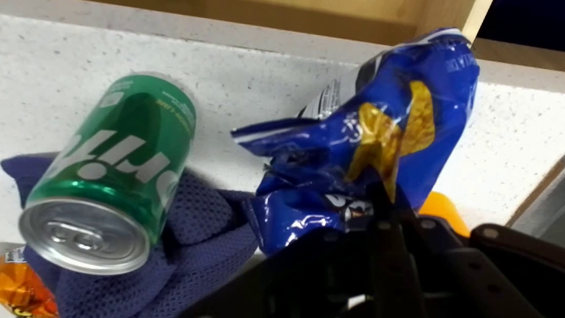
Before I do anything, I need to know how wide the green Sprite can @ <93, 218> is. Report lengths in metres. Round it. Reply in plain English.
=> The estimated width of the green Sprite can @ <93, 218> is 0.05 m.
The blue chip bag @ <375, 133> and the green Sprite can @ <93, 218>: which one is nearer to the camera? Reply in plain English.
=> Of the blue chip bag @ <375, 133> and the green Sprite can @ <93, 218>, nearest the camera position is the blue chip bag.
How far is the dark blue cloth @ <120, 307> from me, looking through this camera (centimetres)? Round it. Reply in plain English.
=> From where the picture was taken, the dark blue cloth @ <120, 307> is about 26 cm away.
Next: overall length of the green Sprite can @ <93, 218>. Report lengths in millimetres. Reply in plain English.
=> From one end to the other, the green Sprite can @ <93, 218> is roughly 115 mm.
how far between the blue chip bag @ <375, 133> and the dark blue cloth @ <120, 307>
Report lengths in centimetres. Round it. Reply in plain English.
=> The 3D distance between the blue chip bag @ <375, 133> and the dark blue cloth @ <120, 307> comes to 23 cm.
